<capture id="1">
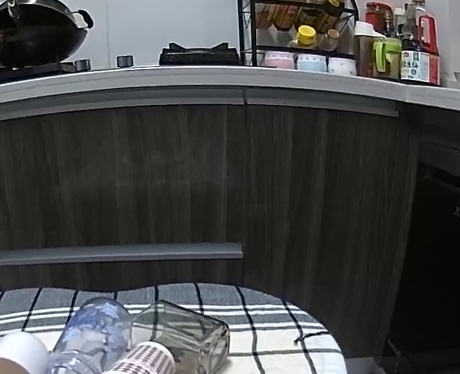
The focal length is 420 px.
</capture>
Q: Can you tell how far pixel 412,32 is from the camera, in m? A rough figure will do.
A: 0.96 m
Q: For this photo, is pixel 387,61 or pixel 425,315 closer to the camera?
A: pixel 425,315
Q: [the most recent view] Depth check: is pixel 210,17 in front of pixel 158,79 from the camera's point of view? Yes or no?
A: no
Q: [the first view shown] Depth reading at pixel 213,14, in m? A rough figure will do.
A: 1.37 m
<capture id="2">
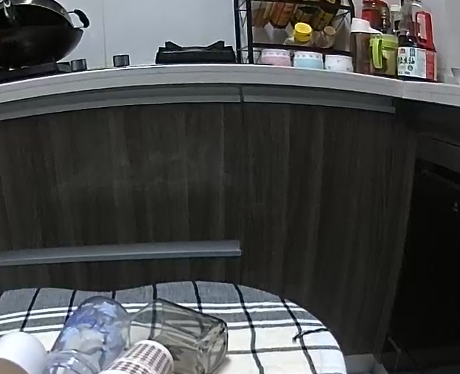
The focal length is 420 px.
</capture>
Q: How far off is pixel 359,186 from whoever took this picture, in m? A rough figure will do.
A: 0.95 m
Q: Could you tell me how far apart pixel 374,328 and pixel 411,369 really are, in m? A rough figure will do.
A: 0.19 m
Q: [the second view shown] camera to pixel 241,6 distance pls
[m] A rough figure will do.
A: 1.32 m
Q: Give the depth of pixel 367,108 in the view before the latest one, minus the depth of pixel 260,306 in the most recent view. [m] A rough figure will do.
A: 0.34 m
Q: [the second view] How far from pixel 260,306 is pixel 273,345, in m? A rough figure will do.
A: 0.09 m
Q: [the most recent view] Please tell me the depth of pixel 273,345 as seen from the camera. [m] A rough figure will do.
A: 0.47 m
